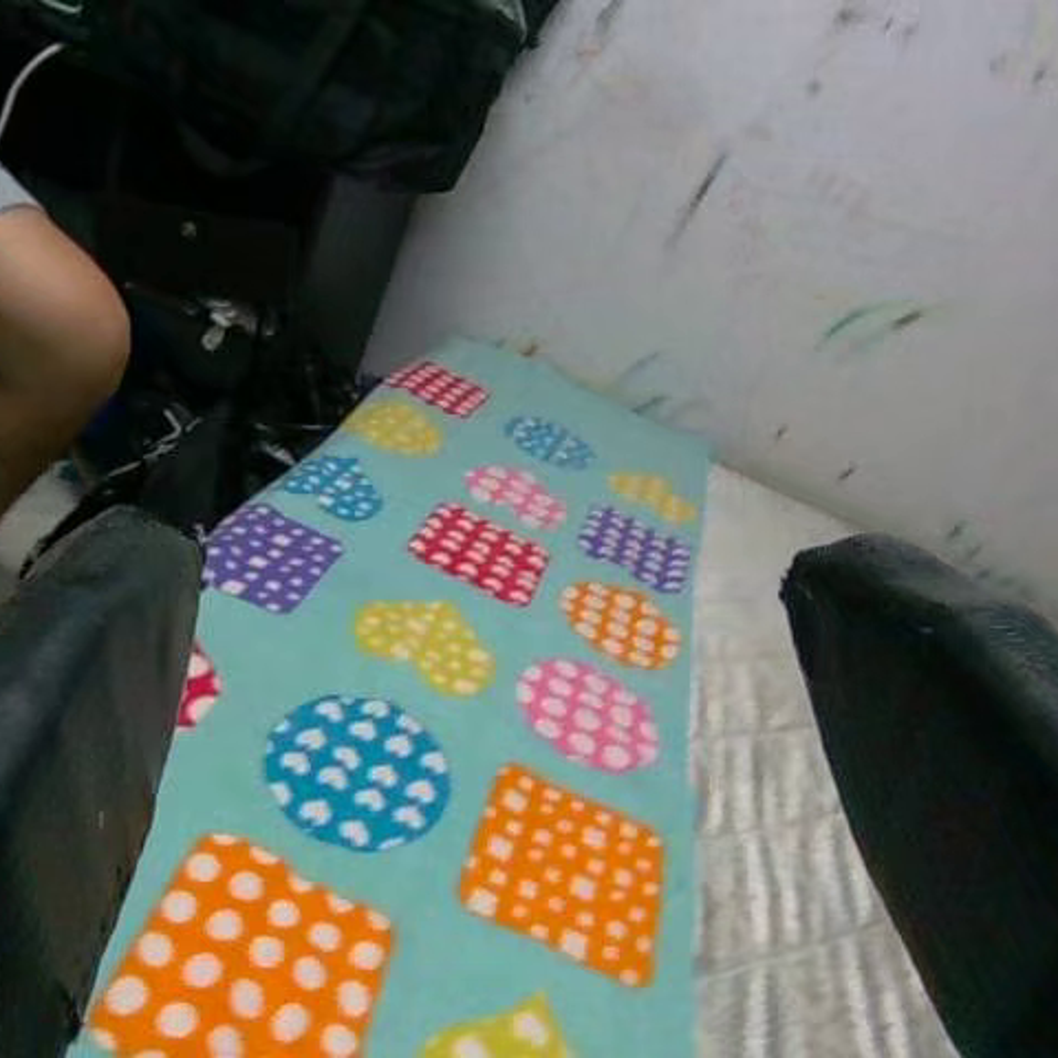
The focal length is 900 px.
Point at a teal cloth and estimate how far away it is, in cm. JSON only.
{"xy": [457, 968], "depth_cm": 48.6}
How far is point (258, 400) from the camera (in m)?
1.020
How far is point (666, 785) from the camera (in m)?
0.672
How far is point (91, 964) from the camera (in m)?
0.075
